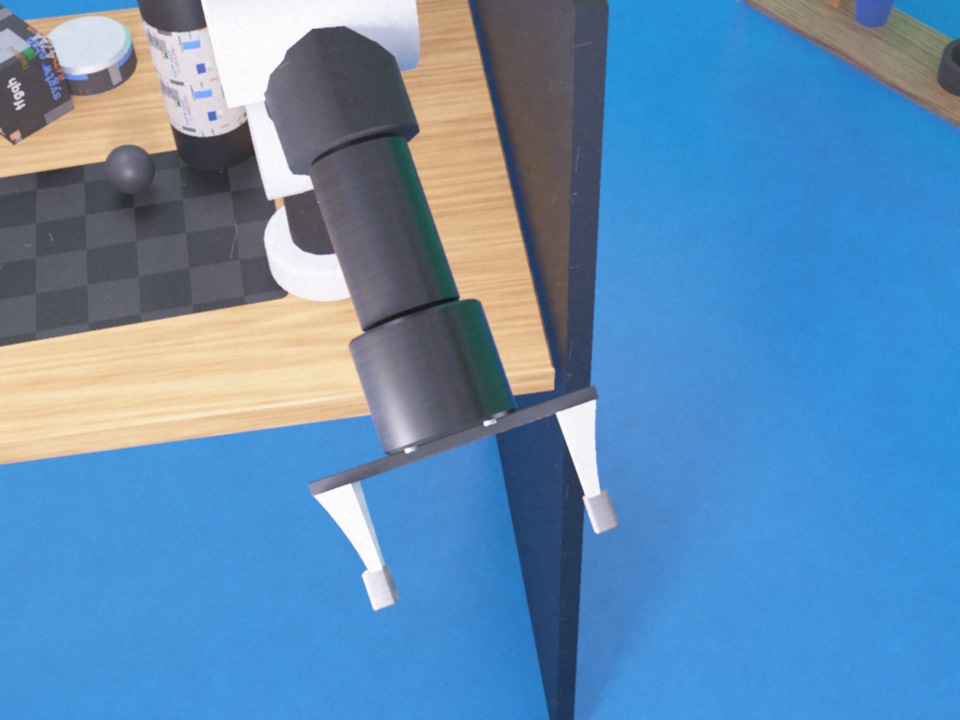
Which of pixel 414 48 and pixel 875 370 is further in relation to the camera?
pixel 875 370

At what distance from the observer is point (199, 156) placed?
3.975ft

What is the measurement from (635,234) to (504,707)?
813 mm

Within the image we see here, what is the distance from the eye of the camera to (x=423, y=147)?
1234 millimetres

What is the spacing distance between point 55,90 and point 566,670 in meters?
0.772

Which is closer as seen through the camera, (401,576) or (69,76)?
(69,76)

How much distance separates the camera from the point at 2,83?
120.7 cm

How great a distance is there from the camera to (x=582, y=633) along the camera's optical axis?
1706 mm

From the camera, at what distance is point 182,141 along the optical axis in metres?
1.207

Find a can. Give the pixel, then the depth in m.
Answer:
(94, 55), 1.277 m

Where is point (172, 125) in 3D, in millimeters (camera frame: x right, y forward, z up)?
(-269, 1203, 205)

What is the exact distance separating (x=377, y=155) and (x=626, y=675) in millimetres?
1216

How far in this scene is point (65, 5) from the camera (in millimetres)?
2560

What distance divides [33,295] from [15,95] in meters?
0.209

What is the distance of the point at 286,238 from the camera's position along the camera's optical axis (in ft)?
3.665

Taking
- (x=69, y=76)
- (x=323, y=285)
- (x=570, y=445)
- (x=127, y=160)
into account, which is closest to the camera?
(x=570, y=445)

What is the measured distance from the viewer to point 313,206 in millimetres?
1062

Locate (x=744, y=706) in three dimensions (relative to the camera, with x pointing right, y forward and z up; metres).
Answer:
(0.315, 1.638, -0.413)
